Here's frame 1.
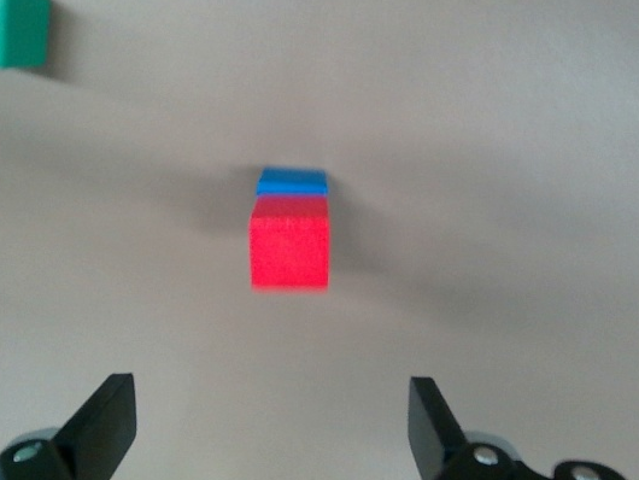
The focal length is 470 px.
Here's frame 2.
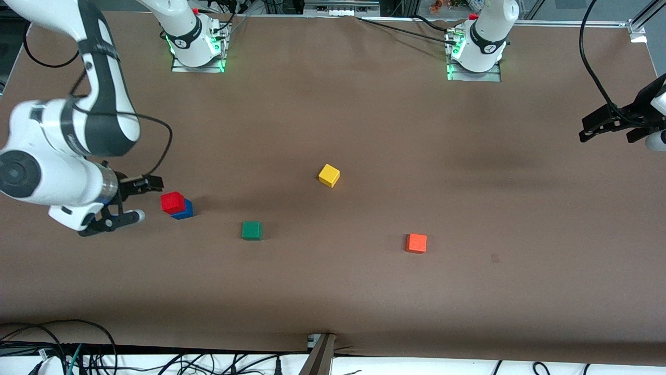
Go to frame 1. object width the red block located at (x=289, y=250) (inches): 1.9
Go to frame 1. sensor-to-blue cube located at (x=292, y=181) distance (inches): 13.2
